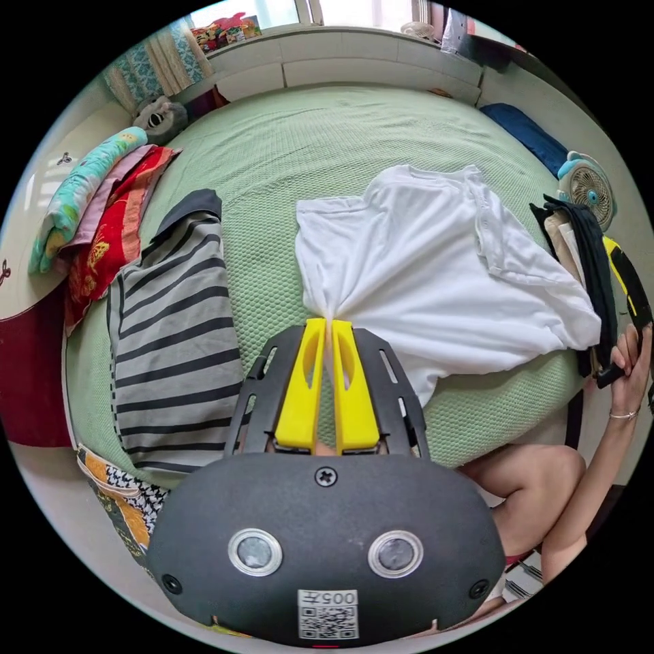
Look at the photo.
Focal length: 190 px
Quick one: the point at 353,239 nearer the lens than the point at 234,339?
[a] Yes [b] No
b
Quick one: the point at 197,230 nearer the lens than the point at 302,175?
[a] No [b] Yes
b
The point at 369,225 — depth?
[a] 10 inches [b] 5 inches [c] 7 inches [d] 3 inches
a
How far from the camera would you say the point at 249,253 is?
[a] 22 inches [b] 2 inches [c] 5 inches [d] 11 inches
d
